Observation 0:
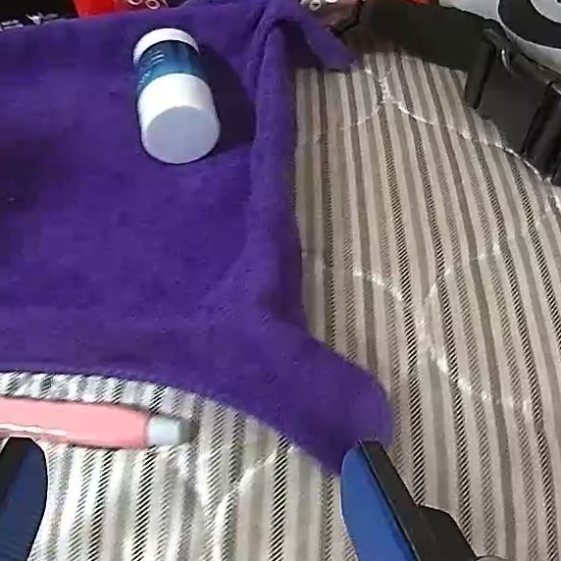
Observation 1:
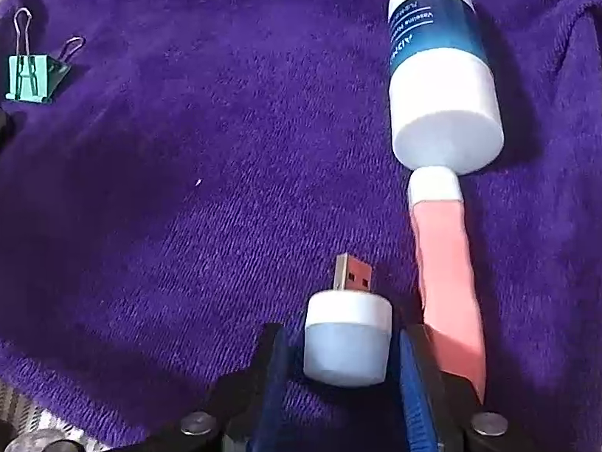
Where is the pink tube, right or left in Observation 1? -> right
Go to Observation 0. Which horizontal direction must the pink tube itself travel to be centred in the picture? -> right
